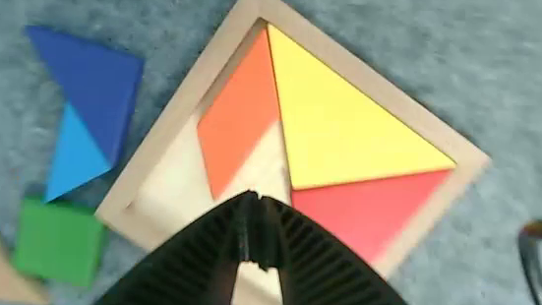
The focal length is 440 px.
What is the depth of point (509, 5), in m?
0.18
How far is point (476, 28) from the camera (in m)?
0.18
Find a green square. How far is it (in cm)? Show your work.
Position in the image: (58, 242)
Edges: (16, 234), (103, 250)
Span in the image = sqrt((103 - 16)^2 + (250 - 234)^2) = 88 px
Real span ≈ 3.8 cm
Distance from the camera = focal length * real span / span in the image = 440 * 3.8 / 88 = 19.0 cm
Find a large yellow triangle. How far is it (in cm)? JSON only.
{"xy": [340, 126], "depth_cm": 18.1}
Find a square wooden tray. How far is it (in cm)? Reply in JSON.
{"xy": [180, 93], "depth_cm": 18.2}
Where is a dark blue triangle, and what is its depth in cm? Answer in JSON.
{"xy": [90, 77], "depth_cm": 18.1}
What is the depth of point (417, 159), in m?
0.18
